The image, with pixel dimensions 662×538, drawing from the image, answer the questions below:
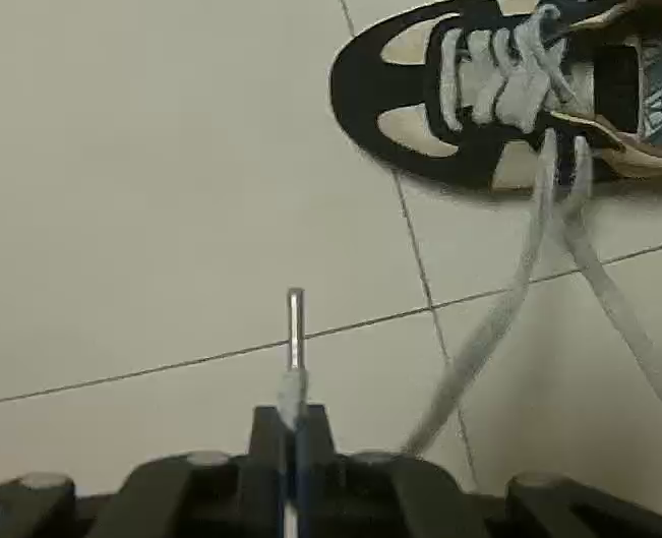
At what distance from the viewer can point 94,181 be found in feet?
1.695

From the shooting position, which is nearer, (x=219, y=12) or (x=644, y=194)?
(x=644, y=194)

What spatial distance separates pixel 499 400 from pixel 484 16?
0.689ft

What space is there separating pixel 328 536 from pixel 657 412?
13.31 inches

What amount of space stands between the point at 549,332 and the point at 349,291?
0.120 metres

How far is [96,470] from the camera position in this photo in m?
0.549

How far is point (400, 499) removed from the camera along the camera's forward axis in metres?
0.098

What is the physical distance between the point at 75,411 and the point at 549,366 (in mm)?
347

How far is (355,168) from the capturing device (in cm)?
44.1

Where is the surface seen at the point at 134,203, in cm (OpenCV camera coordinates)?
(-13.3, -4.4, 50.5)

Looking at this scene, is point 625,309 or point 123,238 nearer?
point 625,309

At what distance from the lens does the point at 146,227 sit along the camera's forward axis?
1.651 ft

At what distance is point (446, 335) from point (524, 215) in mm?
81

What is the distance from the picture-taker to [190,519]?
98mm

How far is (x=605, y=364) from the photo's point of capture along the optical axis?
1.304ft

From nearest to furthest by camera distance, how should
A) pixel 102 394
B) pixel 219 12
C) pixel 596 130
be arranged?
pixel 596 130 → pixel 219 12 → pixel 102 394

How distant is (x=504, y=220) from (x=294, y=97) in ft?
0.477

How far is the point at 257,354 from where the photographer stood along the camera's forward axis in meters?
0.481

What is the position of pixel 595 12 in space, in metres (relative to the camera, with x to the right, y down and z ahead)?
(0.124, -0.118, 0.326)

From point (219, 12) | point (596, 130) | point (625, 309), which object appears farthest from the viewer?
point (219, 12)

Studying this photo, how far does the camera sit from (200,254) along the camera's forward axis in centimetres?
48.9

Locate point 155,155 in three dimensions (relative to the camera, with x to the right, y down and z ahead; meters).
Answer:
(-0.116, -0.075, 0.493)

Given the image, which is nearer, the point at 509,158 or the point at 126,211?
the point at 509,158
